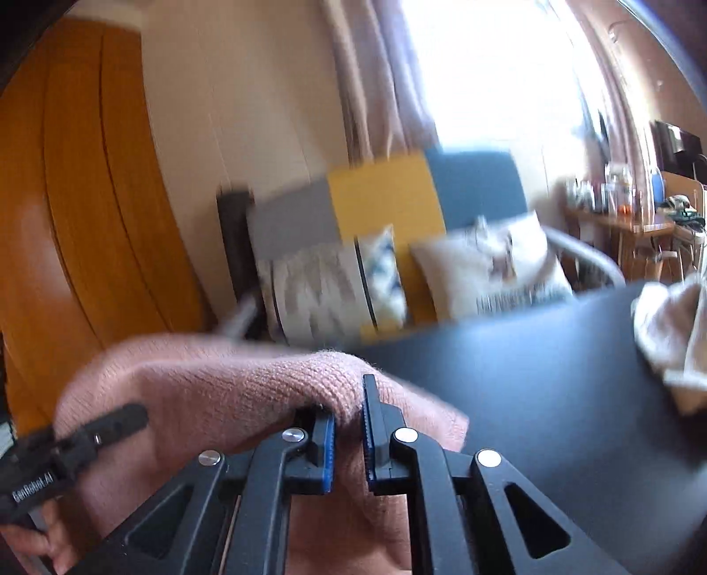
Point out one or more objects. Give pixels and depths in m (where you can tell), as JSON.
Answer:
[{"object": "pink knit garment", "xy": [248, 385], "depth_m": 0.101}, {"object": "cream cloth", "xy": [672, 327]}, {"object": "table", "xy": [530, 376], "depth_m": 0.284}]

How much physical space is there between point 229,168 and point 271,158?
0.219 metres

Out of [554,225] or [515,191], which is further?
[554,225]

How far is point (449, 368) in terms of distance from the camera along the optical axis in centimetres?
35.5

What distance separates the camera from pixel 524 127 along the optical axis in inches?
34.80

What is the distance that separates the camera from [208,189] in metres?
1.132

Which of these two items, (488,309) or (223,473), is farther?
(488,309)

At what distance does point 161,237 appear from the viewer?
117.1 cm

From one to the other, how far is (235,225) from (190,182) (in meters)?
0.448

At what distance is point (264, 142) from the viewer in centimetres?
101.8

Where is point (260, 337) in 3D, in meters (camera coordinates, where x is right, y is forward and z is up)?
(-0.322, 0.960, -0.099)

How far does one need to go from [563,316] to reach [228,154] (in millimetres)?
1382

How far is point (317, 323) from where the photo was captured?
857mm

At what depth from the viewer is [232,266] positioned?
110.1 centimetres

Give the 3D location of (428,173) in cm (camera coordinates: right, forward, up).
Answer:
(28.0, 83.3, 47.6)

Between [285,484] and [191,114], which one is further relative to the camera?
[191,114]

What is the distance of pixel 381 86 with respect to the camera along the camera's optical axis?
0.766m

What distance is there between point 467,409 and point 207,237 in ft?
4.535
